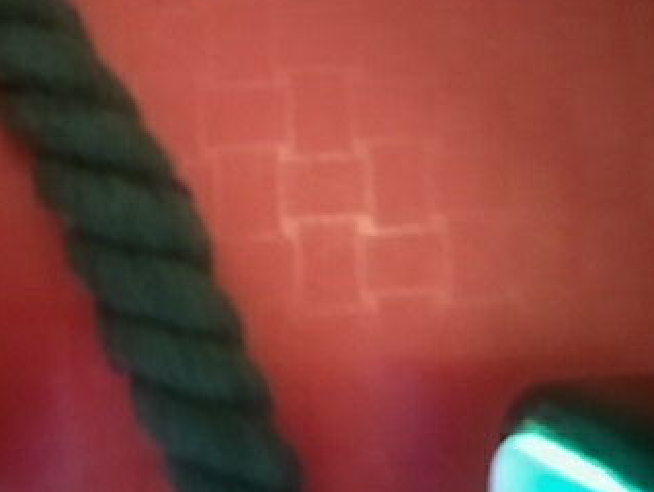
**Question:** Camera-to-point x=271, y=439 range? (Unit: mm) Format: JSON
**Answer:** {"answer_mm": 65}

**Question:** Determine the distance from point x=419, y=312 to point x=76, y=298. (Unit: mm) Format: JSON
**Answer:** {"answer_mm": 38}

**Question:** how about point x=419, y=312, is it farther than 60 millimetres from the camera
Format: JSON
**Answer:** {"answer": true}

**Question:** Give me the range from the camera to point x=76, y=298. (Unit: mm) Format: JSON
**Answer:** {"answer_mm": 70}

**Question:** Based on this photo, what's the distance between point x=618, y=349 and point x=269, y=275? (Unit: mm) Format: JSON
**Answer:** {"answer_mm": 42}

